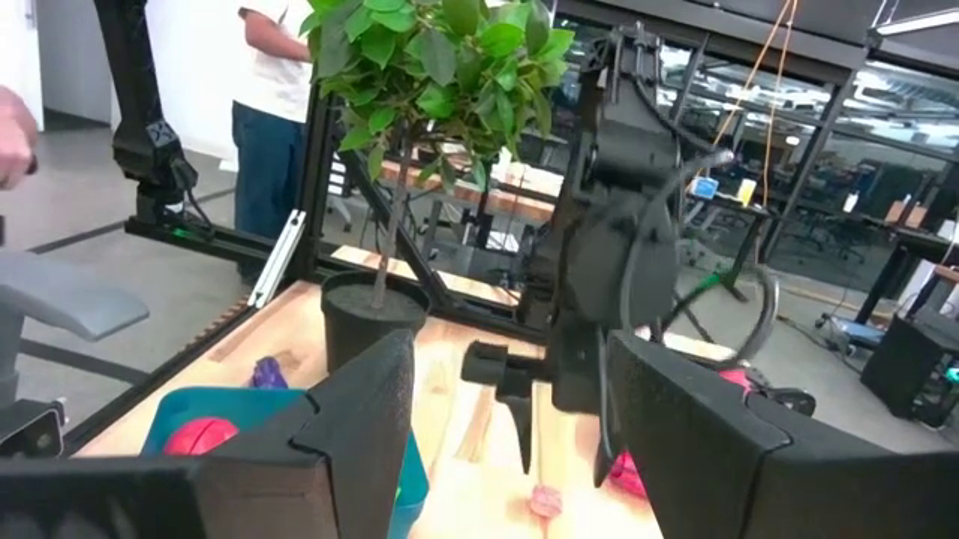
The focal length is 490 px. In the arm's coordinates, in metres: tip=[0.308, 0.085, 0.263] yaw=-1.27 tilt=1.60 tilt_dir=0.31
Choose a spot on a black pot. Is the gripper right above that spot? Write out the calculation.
Black pot: at (375, 324)
Where the gripper would land: below the picture
Error right in the picture ≈ -0.070 m
Error up in the picture ≈ 0.342 m
Picture right, in the arm's axes = (cos(yaw), sin(yaw)) = (cos(-1.27), sin(-1.27)) = (0.296, -0.955)
Picture up, in the arm's axes = (-sin(yaw), cos(yaw)) = (0.955, 0.296)
Move = error right * picture right + error up * picture up = -0.070 * (0.296, -0.955) + 0.342 * (0.955, 0.296) = (0.306, 0.168) m
Goal = tip + move = (0.308, 0.085) + (0.306, 0.168) = (0.614, 0.253) m
Distance to move = sqrt(0.306^2 + 0.168^2) = 0.349 m
Lined up (within 0.02 m)? 0.349 >= 0.02, so no
